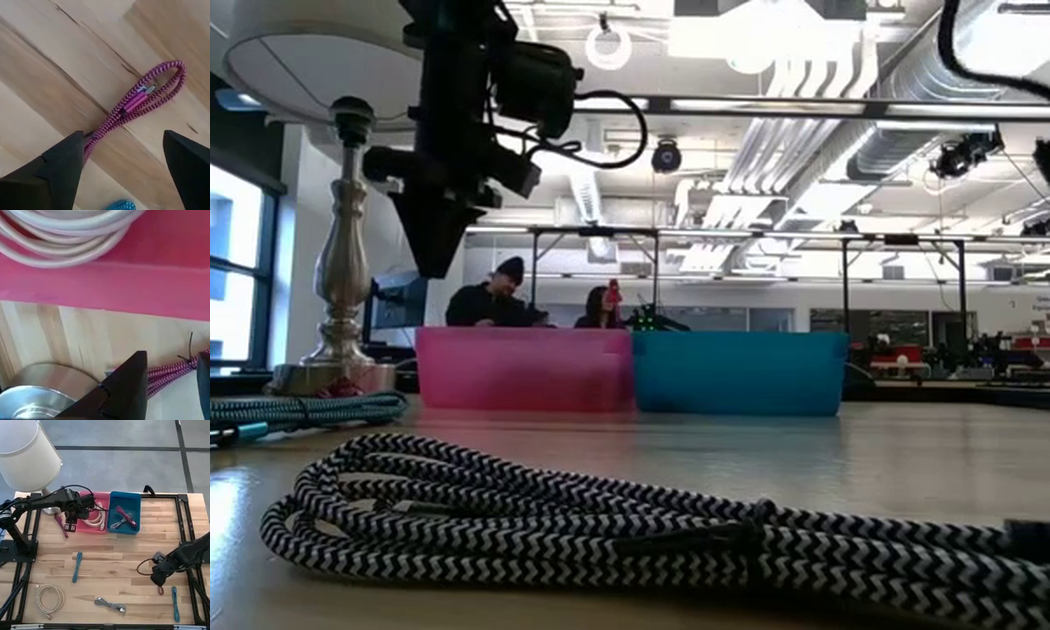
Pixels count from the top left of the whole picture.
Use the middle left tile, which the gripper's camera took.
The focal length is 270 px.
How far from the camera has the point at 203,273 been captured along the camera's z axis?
198 millimetres

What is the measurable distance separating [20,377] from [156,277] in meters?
0.181

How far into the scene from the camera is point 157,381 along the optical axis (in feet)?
0.792

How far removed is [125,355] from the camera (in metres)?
0.257

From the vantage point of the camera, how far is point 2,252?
22.2cm

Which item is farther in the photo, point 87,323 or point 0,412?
point 0,412

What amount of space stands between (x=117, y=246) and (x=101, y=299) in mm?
62

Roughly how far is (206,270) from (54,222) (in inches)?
4.40

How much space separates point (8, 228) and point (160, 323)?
0.459ft

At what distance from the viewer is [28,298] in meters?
0.181

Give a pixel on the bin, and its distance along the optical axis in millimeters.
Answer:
(135, 276), 205 millimeters

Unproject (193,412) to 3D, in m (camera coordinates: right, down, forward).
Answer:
(0.089, 0.099, 0.260)

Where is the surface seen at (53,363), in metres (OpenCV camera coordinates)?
(-0.051, 0.050, 0.289)

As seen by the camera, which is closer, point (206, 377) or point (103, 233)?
point (206, 377)

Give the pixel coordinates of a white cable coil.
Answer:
(51,210)

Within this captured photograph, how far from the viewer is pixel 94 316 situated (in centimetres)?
25.0

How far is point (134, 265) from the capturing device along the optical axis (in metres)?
0.216

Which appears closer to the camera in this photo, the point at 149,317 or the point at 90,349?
the point at 149,317

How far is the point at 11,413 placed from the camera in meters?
0.286
